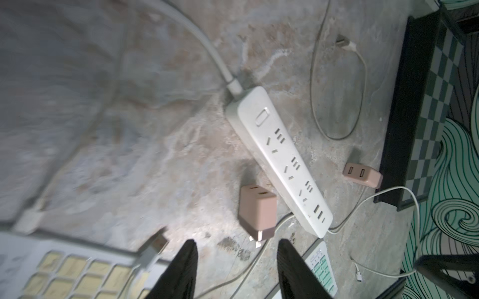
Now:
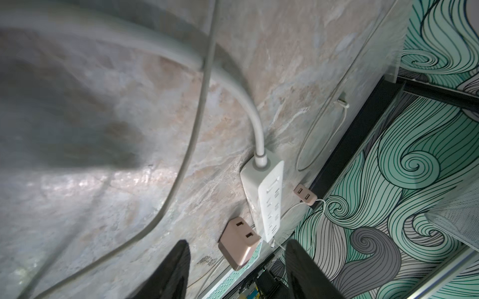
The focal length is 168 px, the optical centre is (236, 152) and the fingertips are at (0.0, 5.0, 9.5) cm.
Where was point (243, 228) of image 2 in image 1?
[257, 189]
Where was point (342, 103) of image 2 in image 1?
[342, 43]
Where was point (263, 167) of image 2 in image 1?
[239, 95]
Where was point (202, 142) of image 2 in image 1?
[165, 71]
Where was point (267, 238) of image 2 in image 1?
[313, 225]
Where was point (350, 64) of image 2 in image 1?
[325, 3]
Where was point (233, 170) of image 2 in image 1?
[215, 111]
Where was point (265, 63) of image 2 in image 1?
[203, 3]
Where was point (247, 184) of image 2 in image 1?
[235, 125]
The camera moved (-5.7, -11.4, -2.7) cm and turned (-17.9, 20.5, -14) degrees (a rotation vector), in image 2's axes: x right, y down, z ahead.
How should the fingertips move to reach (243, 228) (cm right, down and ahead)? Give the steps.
Match in image 1: (257, 189)
Lens distortion: small
Corrected for the turn = (257, 189) rotated by (17.9, -20.5, 14) degrees = (193, 133)
Shift in y = 133 − 228 = -95 px
Pixels from centre = 133 − 152 = -19 px
Depth = (focal length × move down − pixels from centre × move ahead) / shift = (168 × (-11.4) − (-19) × (-2.7)) / (-95) = (-1915.2 − 51.3) / (-95) = -1966.5 / (-95) = 20.7 cm
Right of the camera ≈ 0.8 cm
Down from the camera ≈ 8.8 cm
Offset = (right, down, depth) − fingertips = (0.8, 8.8, 20.7) − (0.0, 5.0, 9.5) = (0.8, 3.8, 11.2) cm
Between the fingers? no
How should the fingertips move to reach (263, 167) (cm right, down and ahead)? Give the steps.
Match in image 1: (239, 95)
Lens distortion: small
Corrected for the turn = (239, 95) rotated by (17.9, -20.5, 14) degrees = (197, 17)
Shift in y = 17 − 167 = -150 px
Pixels from centre = 17 − 152 = -135 px
Depth = (focal length × move down − pixels from centre × move ahead) / shift = (168 × (-11.4) − (-135) × (-2.7)) / (-150) = (-1915.2 − 364.5) / (-150) = -2279.7 / (-150) = 15.2 cm
Right of the camera = (x − centre x) × depth / focal length = (263 − 236) × 15.2 / 168 = 2.4 cm
Down from the camera = (y − centre y) × depth / focal length = (167 − 152) × 15.2 / 168 = 1.4 cm
Offset = (right, down, depth) − fingertips = (2.4, 1.4, 15.2) − (0.0, 5.0, 9.5) = (2.4, -3.6, 5.7) cm
Between the fingers? no
